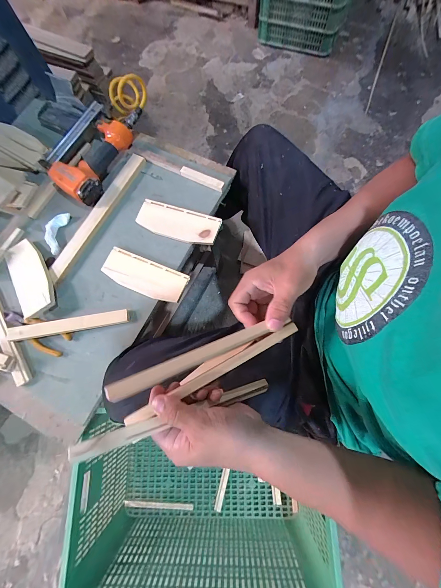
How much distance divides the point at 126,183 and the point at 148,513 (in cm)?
101.1

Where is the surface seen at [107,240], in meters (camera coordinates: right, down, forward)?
(-0.247, -0.118, 0.518)

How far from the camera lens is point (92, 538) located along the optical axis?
61.6cm

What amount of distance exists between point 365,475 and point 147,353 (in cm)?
34.1

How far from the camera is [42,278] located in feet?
1.57

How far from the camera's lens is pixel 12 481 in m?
0.84

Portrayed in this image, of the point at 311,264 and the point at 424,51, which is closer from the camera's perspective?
the point at 311,264

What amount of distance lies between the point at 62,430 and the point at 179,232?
44.3 centimetres

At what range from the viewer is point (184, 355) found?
0.27 m

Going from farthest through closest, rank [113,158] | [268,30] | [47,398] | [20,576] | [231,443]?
[268,30] → [20,576] → [113,158] → [47,398] → [231,443]

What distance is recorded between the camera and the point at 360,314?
259 millimetres

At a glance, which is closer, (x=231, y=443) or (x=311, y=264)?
(x=231, y=443)

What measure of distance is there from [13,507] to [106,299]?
93.9cm

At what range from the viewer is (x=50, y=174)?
521mm

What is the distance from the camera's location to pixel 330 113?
1146mm

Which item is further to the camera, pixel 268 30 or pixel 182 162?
pixel 268 30

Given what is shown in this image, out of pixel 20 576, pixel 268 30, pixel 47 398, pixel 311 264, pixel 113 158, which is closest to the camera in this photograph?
pixel 311 264

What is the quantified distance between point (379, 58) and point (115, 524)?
2302mm

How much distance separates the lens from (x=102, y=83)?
44.27 inches

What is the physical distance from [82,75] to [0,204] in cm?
100.3

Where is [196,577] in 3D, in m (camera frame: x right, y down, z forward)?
(-0.057, 0.681, 0.568)

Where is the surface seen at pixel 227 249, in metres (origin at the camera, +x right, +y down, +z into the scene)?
(0.032, -0.187, 1.002)

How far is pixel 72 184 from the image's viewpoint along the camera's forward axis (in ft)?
1.67
